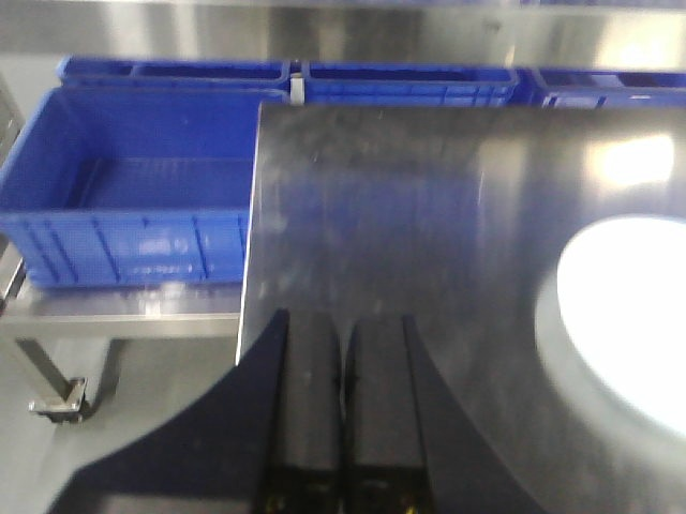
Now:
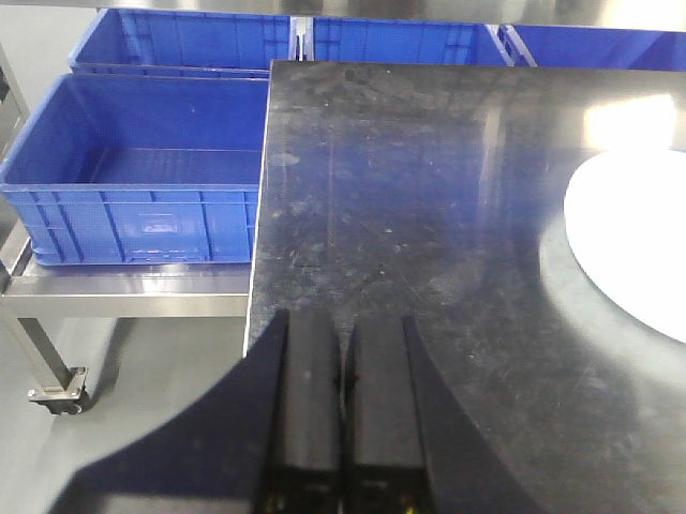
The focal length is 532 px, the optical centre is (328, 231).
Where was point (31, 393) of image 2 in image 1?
[31, 405]
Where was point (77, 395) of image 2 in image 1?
[78, 407]
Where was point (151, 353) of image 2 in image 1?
[150, 359]
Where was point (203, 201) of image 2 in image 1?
[196, 226]
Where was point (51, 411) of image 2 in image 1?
[52, 420]
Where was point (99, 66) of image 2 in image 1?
[89, 79]
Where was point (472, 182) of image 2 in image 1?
[464, 246]
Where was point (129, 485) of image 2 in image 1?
on the gripper
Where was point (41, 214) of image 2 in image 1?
[33, 240]
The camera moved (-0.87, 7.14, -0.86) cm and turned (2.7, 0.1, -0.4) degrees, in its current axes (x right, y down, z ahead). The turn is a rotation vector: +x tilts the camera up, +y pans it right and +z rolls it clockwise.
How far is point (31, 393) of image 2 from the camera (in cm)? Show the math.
Same point in image 1: (31, 405)
Lens distortion: small
Without the rotation = (31, 405) rotated by (-2.7, -0.1, 0.4) degrees = (23, 431)
Disparity in y = 431 - 393 = 38 px
Pixels from centre = 431 - 231 = 200 px
Depth = (focal length × move down - pixels from centre × move ahead) / disparity = (532 × 7.14 - 200 × (-0.86)) / 38 = (3798.48 - (-172)) / 38 = 3970.48 / 38 = 104.5 cm
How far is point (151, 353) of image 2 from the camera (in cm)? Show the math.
Same point in image 1: (150, 359)
Lens distortion: small
Without the rotation = (150, 359) rotated by (-2.7, -0.1, 0.4) degrees = (146, 385)
Disparity in y = 385 - 353 = 32 px
Pixels from centre = 385 - 231 = 154 px
Depth = (focal length × move down - pixels from centre × move ahead) / disparity = (532 × 7.14 - 154 × (-0.86)) / 32 = (3798.48 - (-132.44)) / 32 = 3930.92 / 32 = 122.8 cm
